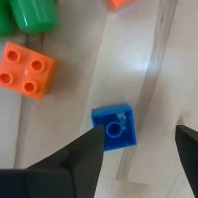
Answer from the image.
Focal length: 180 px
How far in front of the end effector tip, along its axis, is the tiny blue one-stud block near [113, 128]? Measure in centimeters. 3.0
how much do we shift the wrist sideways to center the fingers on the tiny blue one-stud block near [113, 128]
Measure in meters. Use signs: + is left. 0.019
